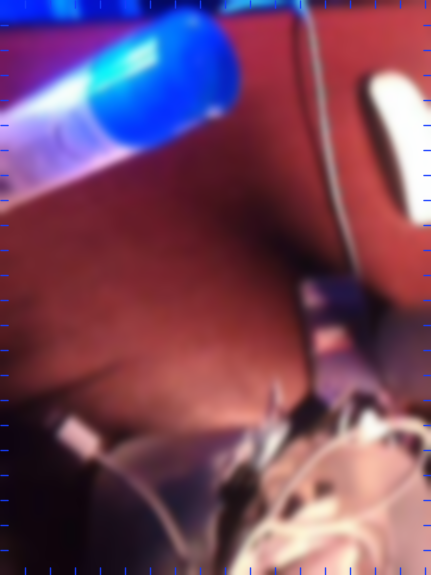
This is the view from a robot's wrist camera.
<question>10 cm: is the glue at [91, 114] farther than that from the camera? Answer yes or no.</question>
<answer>Yes</answer>
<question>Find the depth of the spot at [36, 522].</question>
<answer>That's 38.5 cm.</answer>
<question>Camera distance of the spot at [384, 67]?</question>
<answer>The camera is 64.3 cm from the spot at [384, 67].</answer>
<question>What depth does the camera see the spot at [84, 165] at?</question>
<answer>32.5 cm or so.</answer>
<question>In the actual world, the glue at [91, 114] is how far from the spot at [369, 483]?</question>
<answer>About 24.2 cm, straight-line.</answer>
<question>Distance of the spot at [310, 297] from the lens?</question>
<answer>Its depth is about 53.5 cm.</answer>
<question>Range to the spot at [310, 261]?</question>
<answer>Roughly 54.3 cm.</answer>
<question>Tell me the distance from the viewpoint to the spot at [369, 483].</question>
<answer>It's 43.6 cm away.</answer>
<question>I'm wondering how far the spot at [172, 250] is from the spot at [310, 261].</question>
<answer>About 11.4 cm apart.</answer>
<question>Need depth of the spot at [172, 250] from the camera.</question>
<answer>The spot at [172, 250] sits about 46.5 cm away.</answer>
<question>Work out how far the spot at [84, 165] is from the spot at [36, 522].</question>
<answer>approx 16.2 cm</answer>
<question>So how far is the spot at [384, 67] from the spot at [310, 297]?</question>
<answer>About 21.7 cm, straight-line.</answer>
